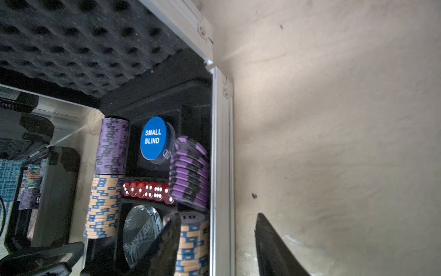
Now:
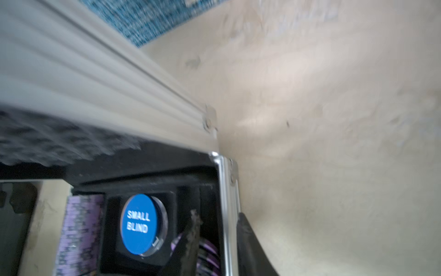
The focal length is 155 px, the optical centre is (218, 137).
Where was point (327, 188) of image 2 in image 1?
[315, 66]
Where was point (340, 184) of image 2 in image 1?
[326, 59]
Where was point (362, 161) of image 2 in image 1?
[347, 34]
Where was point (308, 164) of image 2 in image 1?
[298, 52]
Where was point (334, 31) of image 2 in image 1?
out of view
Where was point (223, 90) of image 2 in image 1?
[226, 18]
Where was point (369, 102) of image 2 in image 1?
out of view
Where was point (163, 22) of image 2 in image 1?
out of view
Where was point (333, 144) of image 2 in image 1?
[321, 29]
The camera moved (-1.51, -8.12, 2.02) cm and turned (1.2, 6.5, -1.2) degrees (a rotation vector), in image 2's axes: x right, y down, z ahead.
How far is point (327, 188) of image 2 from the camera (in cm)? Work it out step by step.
Match in image 1: (315, 66)
Lens distortion: small, but non-square pixels can throw off triangulation
Depth ≈ 11.0 cm
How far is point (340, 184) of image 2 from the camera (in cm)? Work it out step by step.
Match in image 1: (326, 59)
Lens distortion: small, but non-square pixels can throw off triangulation
Depth ≈ 10.7 cm
